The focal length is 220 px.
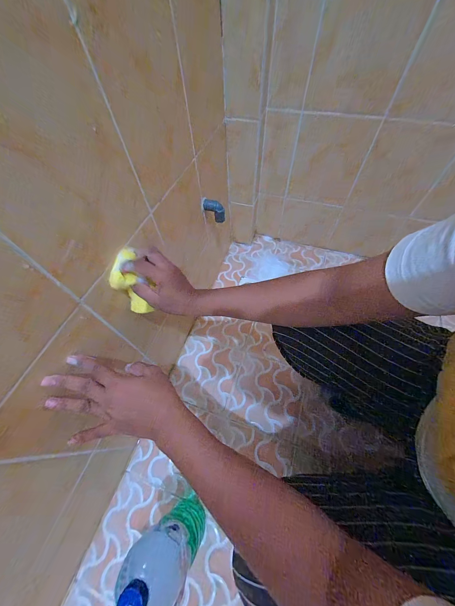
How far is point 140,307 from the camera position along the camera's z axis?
0.400 metres

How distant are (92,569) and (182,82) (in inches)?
40.03

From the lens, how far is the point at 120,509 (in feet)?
1.780

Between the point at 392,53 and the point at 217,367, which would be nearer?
the point at 392,53

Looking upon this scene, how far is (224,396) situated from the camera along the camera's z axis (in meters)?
0.663

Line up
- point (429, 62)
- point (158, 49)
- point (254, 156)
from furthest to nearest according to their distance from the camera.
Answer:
point (254, 156) → point (429, 62) → point (158, 49)

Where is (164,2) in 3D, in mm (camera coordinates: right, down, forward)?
(-91, -435, 320)

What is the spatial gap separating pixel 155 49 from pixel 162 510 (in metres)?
0.920

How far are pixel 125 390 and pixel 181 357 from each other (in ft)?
1.431

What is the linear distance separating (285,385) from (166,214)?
2.389 feet

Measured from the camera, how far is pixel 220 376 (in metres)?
0.690

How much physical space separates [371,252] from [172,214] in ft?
2.591

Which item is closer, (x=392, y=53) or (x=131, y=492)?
(x=392, y=53)

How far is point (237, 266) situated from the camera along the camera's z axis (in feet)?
3.120

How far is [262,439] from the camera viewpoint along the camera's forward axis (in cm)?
59.6

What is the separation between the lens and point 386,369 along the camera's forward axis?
34.1cm

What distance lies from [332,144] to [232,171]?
306 mm

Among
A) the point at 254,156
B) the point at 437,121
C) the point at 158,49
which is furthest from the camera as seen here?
the point at 254,156

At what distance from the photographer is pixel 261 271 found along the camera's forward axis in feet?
2.978

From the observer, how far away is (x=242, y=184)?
30.52 inches

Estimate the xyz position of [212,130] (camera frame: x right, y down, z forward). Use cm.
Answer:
(-4.4, -50.2, 64.7)

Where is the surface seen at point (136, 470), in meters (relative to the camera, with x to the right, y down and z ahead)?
(-0.235, 0.435, 0.576)
